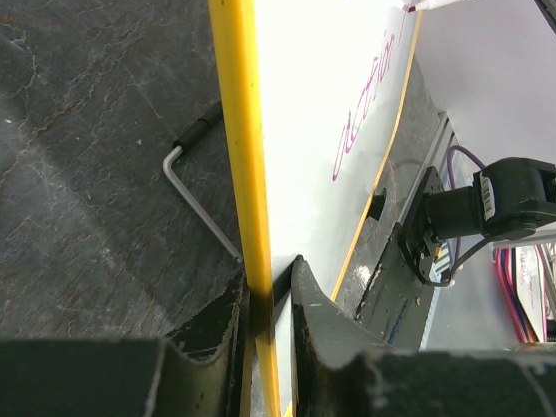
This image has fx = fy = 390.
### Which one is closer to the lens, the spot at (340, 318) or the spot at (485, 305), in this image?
spot at (340, 318)

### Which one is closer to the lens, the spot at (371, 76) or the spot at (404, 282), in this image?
spot at (371, 76)

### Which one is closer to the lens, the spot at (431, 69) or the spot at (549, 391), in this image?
spot at (549, 391)

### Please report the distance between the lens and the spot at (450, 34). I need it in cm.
66.1

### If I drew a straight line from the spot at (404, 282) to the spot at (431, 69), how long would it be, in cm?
44.4

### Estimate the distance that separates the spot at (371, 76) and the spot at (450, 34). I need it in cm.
57.3

